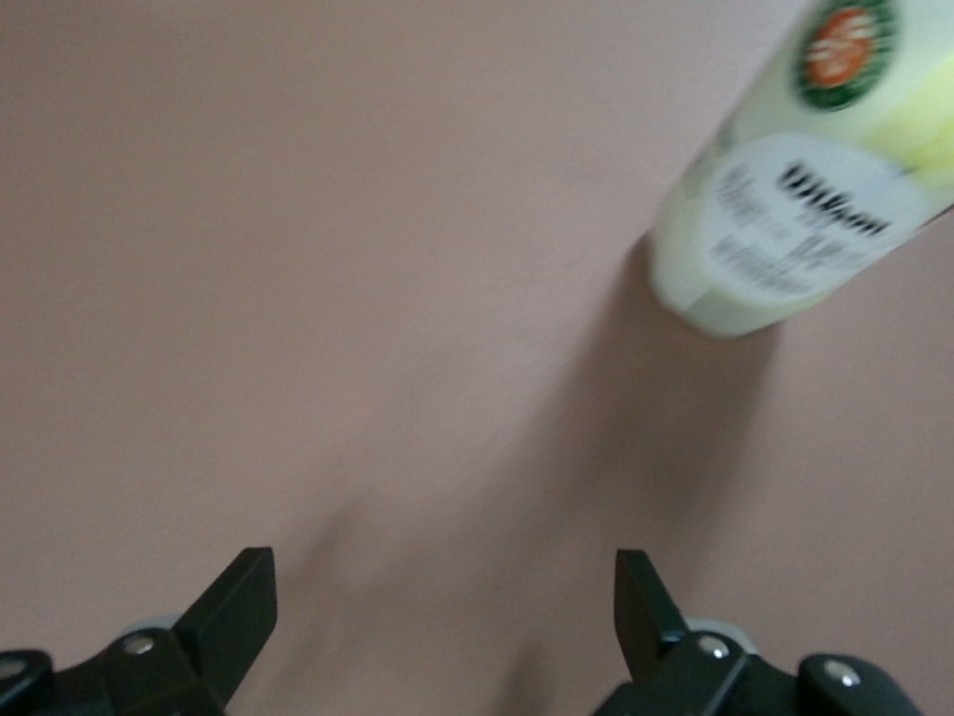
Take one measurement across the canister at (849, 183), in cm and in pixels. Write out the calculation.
True span ≈ 5.9 cm
Opposite edges: (740, 102), (916, 233)
Apparent span = sqrt((916 - 740)^2 + (233 - 102)^2) = 219 px
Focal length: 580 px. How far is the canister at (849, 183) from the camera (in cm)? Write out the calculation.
Distance from the camera = focal length * true span / apparent span = 580 * 5.9 / 219 = 15.6 cm
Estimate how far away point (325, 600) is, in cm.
17.1
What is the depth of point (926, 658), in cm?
19.4
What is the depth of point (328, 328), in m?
0.205
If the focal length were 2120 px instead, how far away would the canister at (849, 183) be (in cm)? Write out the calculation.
Distance from the camera = focal length * true span / apparent span = 2120 * 5.9 / 219 = 57.1 cm
